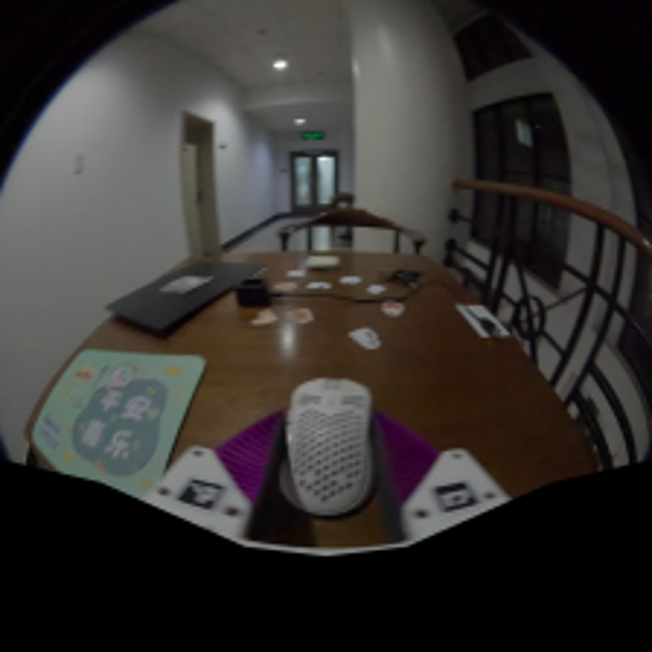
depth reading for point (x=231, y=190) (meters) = 3.45
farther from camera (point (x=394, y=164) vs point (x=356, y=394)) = point (x=394, y=164)
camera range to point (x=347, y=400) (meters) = 0.14
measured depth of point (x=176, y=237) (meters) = 2.21
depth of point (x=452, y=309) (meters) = 0.38
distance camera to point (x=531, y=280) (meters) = 3.07
